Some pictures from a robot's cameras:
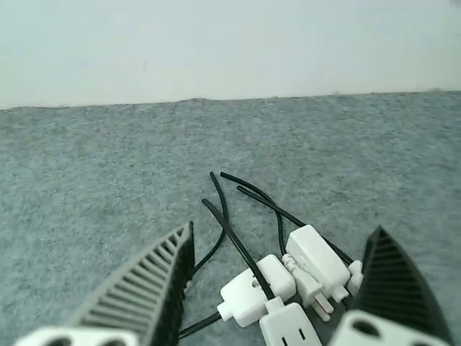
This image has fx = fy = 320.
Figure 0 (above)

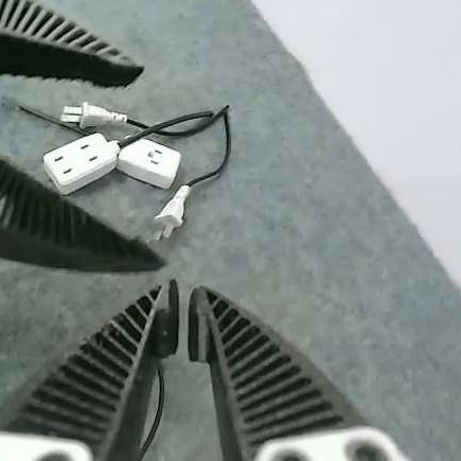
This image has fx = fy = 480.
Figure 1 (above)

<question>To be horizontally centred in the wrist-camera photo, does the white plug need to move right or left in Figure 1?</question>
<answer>right</answer>
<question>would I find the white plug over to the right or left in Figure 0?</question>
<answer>right</answer>
